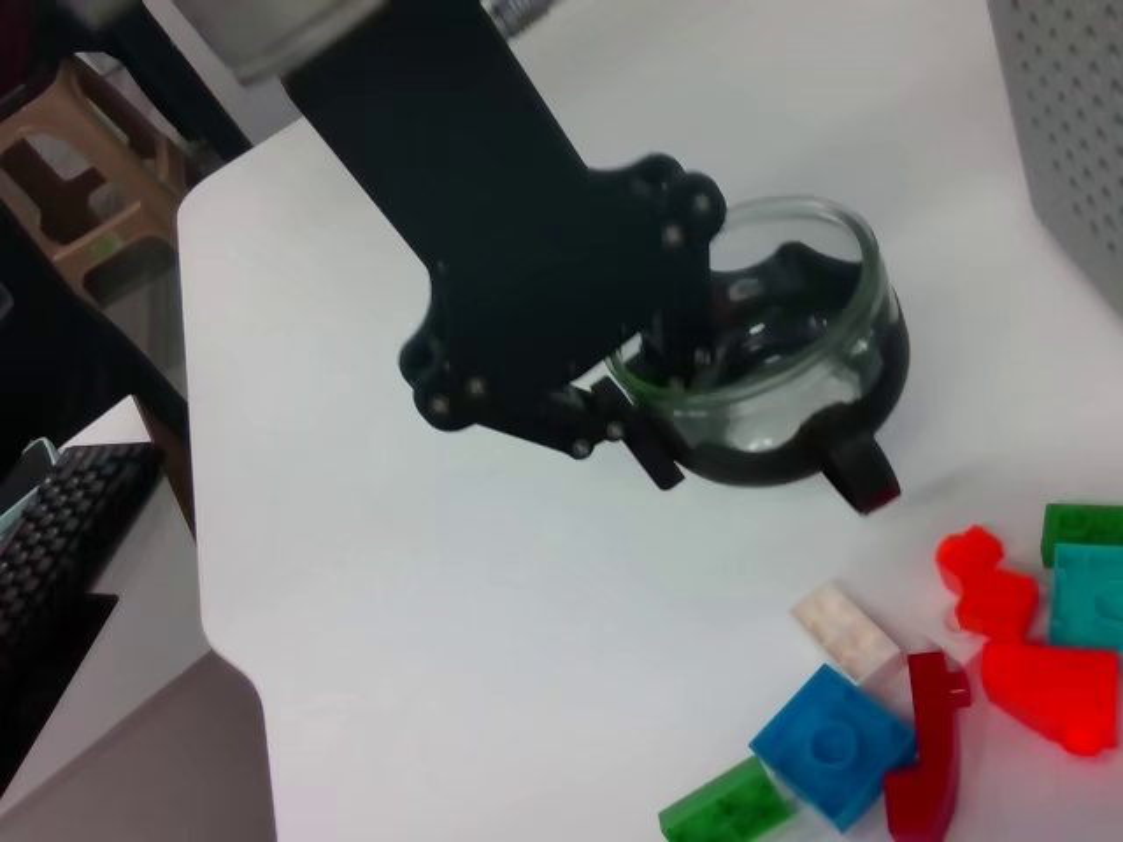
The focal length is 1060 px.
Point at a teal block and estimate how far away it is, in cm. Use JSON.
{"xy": [1085, 621], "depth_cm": 27.6}
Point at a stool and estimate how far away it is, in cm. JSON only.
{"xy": [79, 109], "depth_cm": 266.9}
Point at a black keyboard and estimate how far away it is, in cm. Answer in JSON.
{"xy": [64, 539], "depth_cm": 90.6}
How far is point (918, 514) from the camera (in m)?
0.328
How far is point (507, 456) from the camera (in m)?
0.426
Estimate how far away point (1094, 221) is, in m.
0.314
